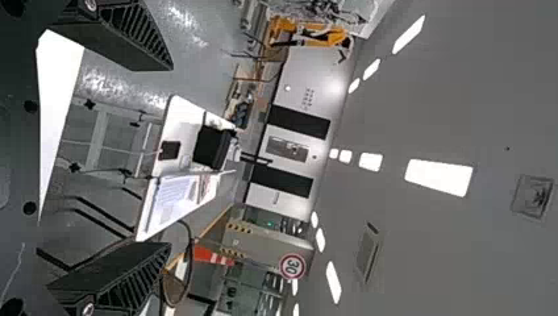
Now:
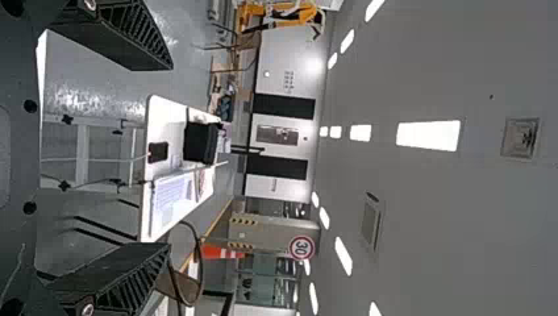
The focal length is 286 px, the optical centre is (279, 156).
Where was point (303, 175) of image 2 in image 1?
[306, 193]
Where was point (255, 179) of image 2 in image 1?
[258, 189]
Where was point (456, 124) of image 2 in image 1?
[468, 170]
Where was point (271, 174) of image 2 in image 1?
[275, 187]
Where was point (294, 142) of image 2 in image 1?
[302, 159]
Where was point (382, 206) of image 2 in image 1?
[380, 238]
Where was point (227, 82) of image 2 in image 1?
[247, 90]
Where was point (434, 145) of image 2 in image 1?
[443, 187]
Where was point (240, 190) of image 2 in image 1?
[241, 197]
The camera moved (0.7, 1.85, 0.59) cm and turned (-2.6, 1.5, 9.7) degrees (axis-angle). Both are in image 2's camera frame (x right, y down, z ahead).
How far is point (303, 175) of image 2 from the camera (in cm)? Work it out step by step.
Match in image 1: (306, 193)
Lens distortion: small
With the camera's turn undone = (306, 193) rotated by (2.6, -1.5, -9.7) degrees = (303, 175)
Disparity in x = 303 - 303 = 0 px, too small to triangulate
Depth: about 920.5 cm
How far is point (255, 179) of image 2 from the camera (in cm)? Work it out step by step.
Match in image 1: (258, 189)
Lens distortion: small
With the camera's turn undone = (258, 189) rotated by (2.6, -1.5, -9.7) degrees = (255, 180)
Disparity in y = 180 - 179 = 1 px, too small to triangulate
Depth: about 909.5 cm
